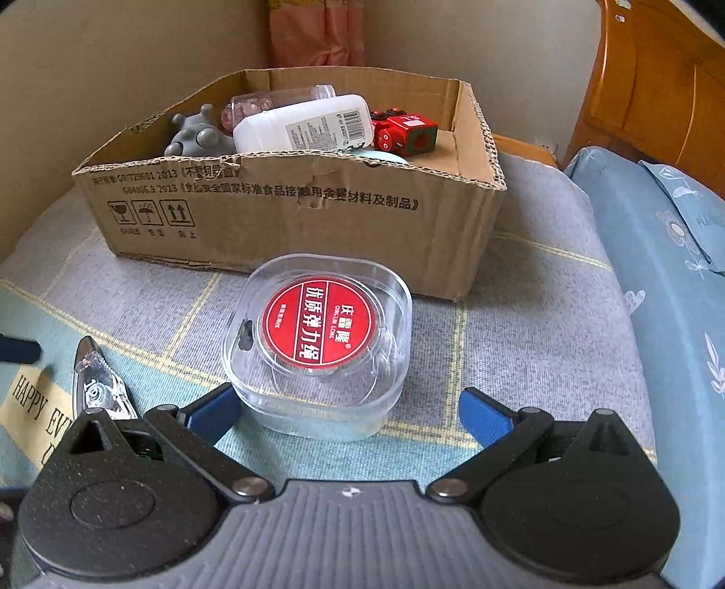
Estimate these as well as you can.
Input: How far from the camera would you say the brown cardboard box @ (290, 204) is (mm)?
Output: 150 mm from the camera.
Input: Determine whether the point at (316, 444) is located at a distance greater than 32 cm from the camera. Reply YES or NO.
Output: NO
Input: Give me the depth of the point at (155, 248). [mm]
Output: 192 mm or so.
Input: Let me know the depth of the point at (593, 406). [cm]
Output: 14.7 cm from the camera.
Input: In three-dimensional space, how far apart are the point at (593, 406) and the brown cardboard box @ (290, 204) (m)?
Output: Somewhere around 0.193 m.
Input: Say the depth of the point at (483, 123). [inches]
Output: Maybe 6.9 in.
